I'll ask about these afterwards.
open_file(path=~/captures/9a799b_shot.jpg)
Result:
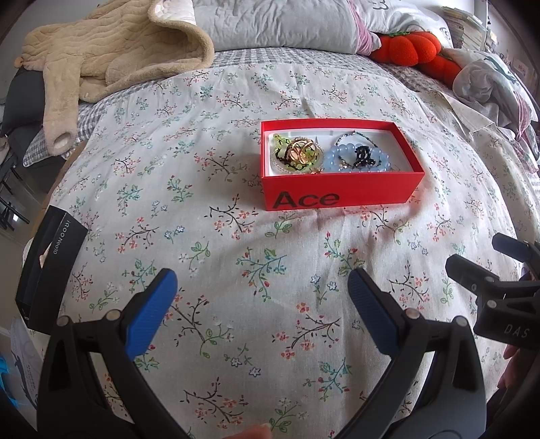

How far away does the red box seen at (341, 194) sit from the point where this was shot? 0.202 m.
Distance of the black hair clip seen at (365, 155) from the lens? 0.193 m.
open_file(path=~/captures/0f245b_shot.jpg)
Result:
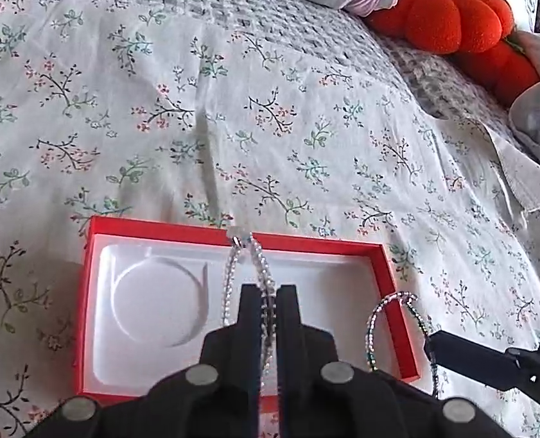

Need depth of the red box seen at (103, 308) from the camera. 0.179 m.
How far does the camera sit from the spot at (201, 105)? 0.365 m.
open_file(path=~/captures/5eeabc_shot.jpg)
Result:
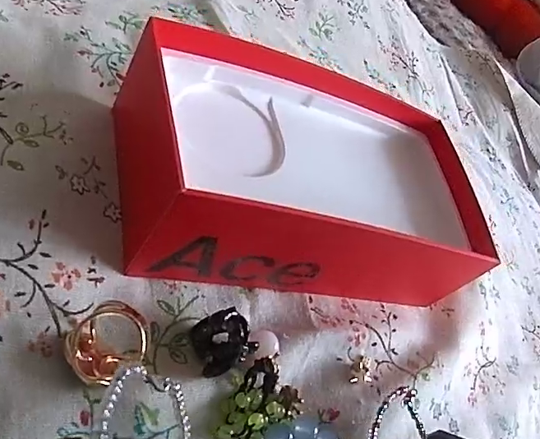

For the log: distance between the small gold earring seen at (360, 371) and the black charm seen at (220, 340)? 0.076 m.
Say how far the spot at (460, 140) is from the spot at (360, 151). 0.299 m.
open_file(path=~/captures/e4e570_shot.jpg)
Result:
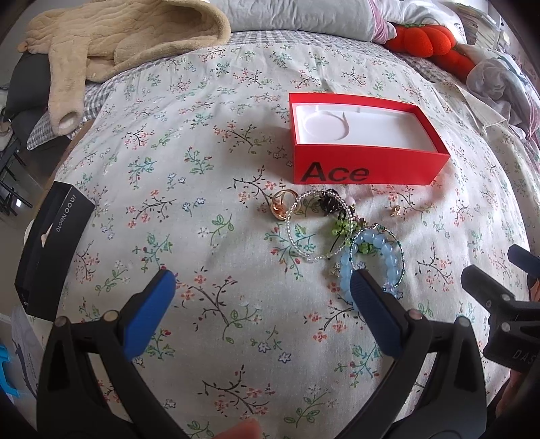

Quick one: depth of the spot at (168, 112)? 0.293 m.
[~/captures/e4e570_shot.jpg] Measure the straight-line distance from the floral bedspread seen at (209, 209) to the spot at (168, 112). 0.217 m.
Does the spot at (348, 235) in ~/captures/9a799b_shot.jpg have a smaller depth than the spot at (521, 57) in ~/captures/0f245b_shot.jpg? Yes.
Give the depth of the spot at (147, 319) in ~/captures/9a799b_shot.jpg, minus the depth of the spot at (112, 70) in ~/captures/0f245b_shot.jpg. -0.258 m.
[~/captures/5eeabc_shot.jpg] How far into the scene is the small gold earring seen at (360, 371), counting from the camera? 0.218 m.
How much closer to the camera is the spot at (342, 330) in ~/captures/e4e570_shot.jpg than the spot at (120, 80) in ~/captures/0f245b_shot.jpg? 0.193 m.
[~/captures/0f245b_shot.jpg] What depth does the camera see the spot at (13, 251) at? 0.204 m.
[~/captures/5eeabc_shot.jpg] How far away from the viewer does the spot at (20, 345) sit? 0.142 m.
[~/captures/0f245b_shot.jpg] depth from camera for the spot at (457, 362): 0.176 m.
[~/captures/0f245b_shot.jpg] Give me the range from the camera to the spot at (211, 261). 0.219 m.
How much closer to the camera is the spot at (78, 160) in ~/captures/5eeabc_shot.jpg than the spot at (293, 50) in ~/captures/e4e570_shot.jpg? 0.147 m.
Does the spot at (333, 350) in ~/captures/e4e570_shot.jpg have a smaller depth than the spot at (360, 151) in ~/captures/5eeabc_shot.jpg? Yes.
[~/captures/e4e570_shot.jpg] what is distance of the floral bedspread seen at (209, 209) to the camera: 0.198 m.
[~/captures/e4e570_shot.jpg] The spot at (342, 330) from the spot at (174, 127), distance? 0.320 m.
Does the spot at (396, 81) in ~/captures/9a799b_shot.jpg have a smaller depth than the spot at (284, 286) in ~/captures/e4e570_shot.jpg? No.
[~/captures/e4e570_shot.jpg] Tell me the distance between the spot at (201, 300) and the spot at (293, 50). 0.475 m.
